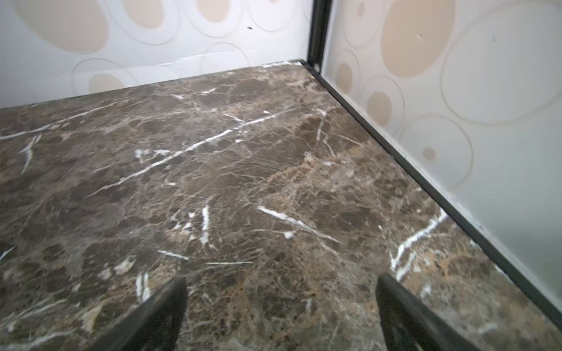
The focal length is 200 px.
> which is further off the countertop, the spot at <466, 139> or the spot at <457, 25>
spot at <457, 25>
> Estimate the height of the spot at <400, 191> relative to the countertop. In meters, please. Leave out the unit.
0.000
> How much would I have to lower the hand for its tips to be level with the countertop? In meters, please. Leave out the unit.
0.074
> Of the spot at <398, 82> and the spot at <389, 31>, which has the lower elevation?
spot at <398, 82>
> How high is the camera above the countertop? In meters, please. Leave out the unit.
0.178
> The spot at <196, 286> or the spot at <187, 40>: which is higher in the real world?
spot at <187, 40>
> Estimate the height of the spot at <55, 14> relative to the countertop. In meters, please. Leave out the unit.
0.092
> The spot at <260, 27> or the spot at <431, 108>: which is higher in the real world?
spot at <260, 27>
